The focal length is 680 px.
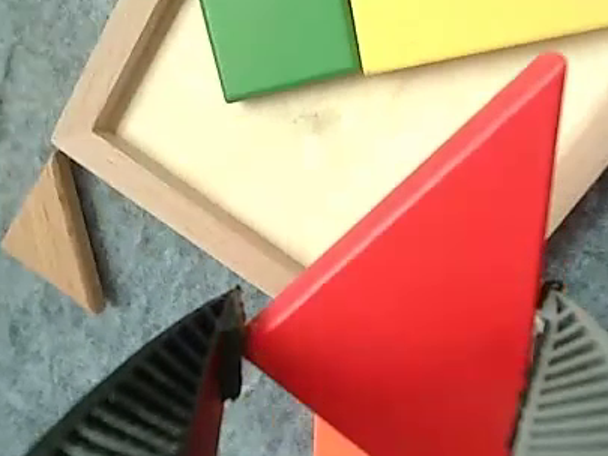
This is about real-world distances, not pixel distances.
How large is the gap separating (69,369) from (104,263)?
0.039 metres

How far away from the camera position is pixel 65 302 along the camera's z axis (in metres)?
0.209

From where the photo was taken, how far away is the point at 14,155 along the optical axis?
0.648 feet

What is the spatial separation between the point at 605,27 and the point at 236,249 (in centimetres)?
10.4

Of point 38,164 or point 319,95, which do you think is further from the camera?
point 38,164

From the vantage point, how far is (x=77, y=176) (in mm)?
196

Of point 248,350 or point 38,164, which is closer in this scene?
point 248,350

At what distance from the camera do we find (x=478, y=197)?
110mm

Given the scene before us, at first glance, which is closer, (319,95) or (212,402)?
(212,402)

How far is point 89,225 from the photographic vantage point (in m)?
0.200

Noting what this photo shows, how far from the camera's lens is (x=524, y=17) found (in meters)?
0.149

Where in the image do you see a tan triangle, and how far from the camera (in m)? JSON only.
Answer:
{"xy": [60, 234], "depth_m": 0.192}

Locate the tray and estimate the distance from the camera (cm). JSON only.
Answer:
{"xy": [171, 210], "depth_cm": 18.3}

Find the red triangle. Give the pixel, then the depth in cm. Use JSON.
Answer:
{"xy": [434, 332], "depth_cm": 12.0}

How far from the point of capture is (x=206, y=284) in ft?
0.646

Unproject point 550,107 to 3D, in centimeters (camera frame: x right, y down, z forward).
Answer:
(3.8, -1.9, 10.5)

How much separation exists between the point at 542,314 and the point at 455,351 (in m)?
0.016

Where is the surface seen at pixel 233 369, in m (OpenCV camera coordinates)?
(-0.012, 0.024, 0.117)

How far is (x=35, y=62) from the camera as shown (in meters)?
0.188

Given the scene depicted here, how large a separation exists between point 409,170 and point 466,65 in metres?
0.029
